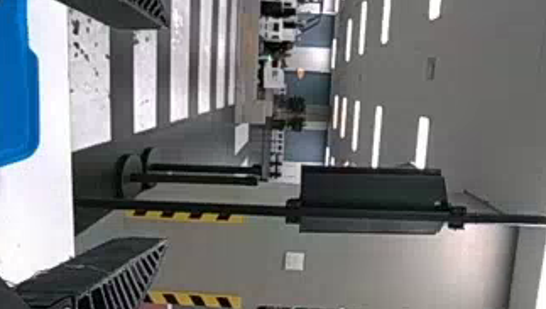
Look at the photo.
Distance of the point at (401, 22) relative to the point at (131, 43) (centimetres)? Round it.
408 centimetres
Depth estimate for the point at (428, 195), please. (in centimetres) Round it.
168 centimetres
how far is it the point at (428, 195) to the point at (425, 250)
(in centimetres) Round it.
89 centimetres
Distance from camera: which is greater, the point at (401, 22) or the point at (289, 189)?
The point at (401, 22)
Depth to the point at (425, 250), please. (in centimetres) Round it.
240 centimetres
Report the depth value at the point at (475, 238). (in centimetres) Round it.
236 centimetres
